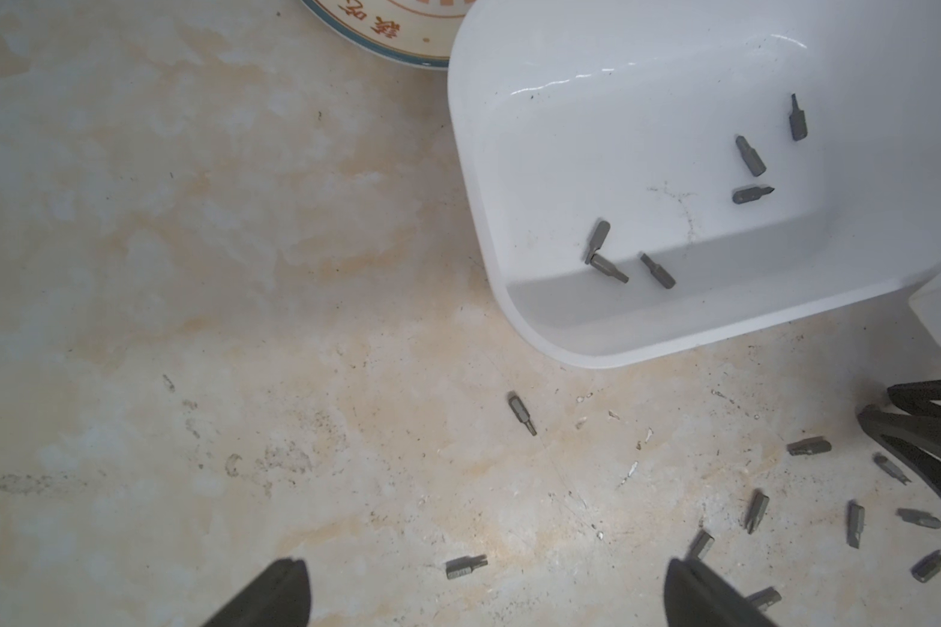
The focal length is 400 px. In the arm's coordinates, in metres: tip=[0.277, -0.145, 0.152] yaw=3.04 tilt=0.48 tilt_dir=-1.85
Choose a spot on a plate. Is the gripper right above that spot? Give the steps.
Plate: at (395, 7)
Where the gripper would land: (449, 428)
Gap right in the image ≈ -0.028 m
Gap up in the image ≈ 0.220 m
Image right, in the arm's axes = (cos(yaw), sin(yaw)) = (cos(3.04), sin(3.04)) = (-0.995, 0.101)
Image up, in the arm's axes = (-sin(yaw), cos(yaw)) = (-0.101, -0.995)
Move = gap right · image right + gap up · image up = -0.028 · (-0.995, 0.101) + 0.220 · (-0.101, -0.995) = (0.006, -0.222) m
Goal = tip + move = (0.277, -0.145) + (0.006, -0.222) = (0.283, -0.367) m
Length of the move = √(0.006² + (-0.222)²) = 0.222 m
Lined up (within 0.02 m)? 0.222 ≥ 0.02, so no
